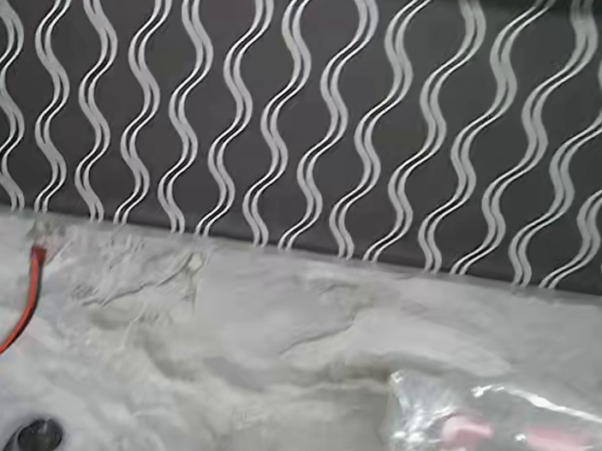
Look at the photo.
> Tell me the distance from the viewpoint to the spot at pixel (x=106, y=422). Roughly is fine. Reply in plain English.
From the lens, the spot at pixel (x=106, y=422) is about 14 inches away.
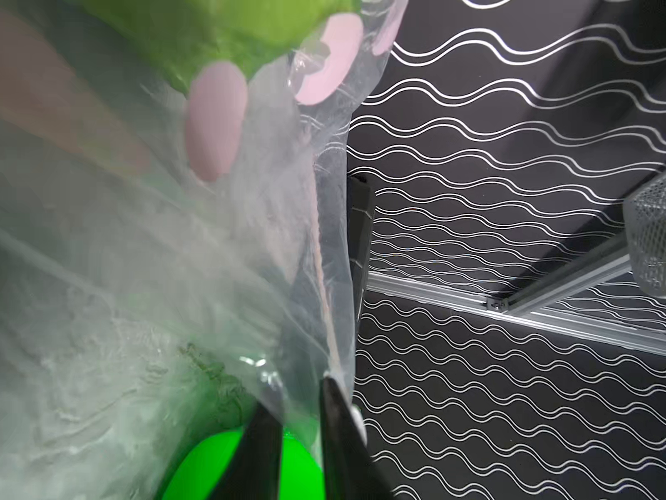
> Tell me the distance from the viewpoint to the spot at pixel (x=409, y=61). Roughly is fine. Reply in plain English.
From the lens, the spot at pixel (x=409, y=61) is about 10 inches away.
